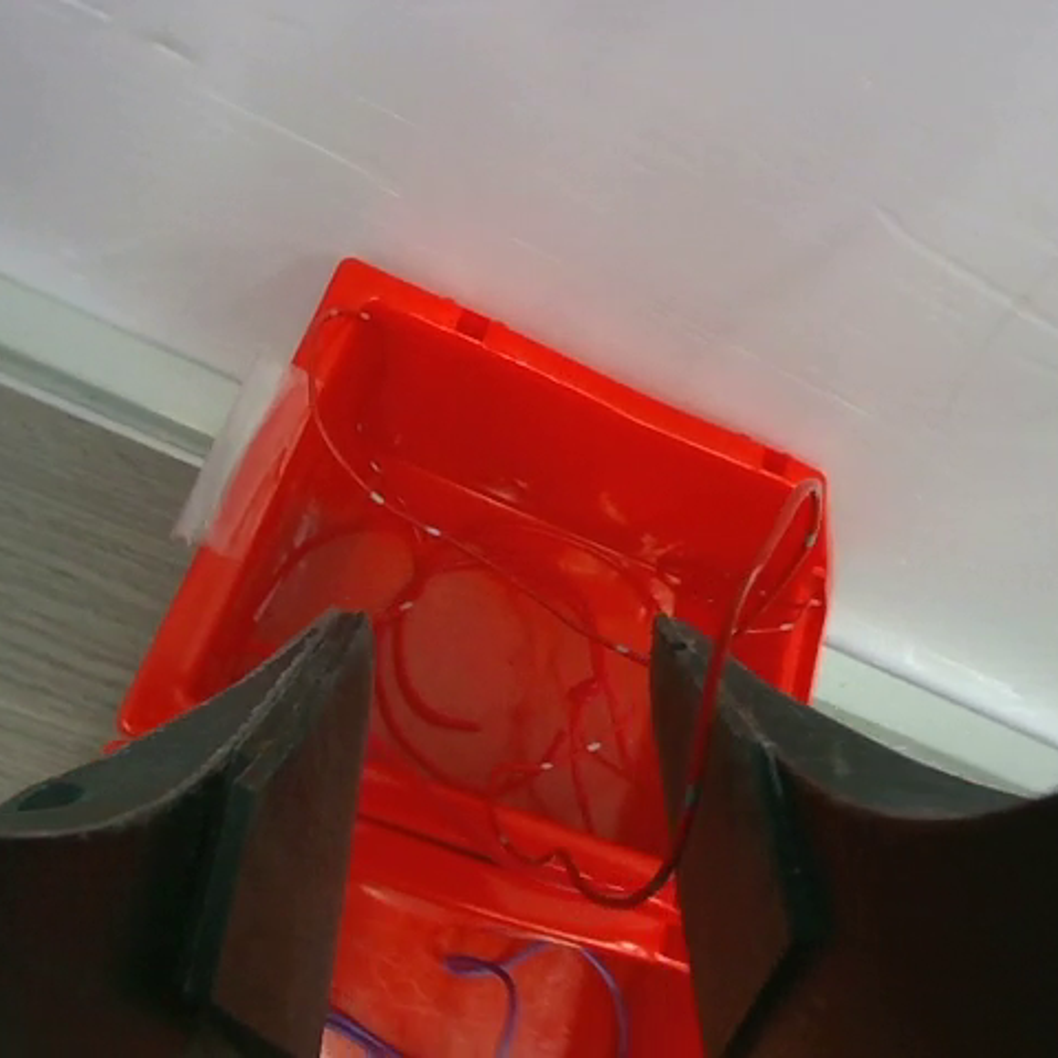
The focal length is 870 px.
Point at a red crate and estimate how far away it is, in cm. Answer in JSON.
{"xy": [486, 494], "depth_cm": 27.9}
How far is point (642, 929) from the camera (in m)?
0.180
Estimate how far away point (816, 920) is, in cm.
6.9
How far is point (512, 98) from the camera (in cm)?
16.0
